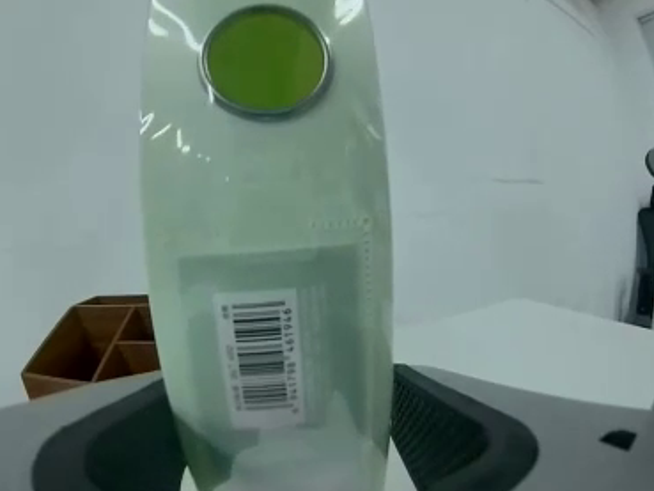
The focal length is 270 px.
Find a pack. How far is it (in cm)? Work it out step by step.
Pixel: (272, 231)
Endpoints: (146, 255), (391, 244)
Size in the image = √((391 - 146)² + (255 - 244)²) = 245 px
Physical size ≈ 6.1 cm
Depth = focal length · physical size / size in the image = 270 · 6.1 / 245 = 6.7 cm
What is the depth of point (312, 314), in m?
0.063
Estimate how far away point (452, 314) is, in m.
0.713
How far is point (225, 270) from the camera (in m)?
0.061
